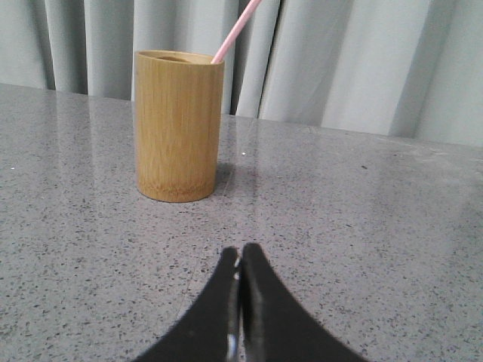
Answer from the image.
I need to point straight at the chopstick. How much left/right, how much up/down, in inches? Left by 0.3 inches, up by 2.8 inches.
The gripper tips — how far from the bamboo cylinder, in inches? ~8.6 inches.
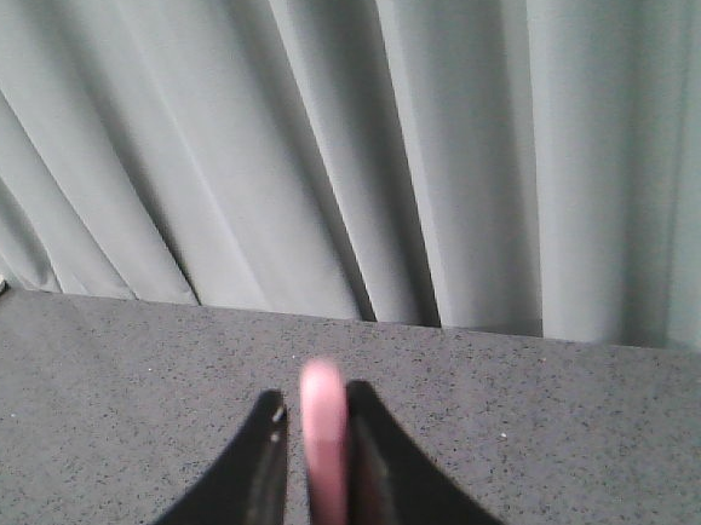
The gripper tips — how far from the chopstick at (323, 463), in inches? ~0.8 inches.
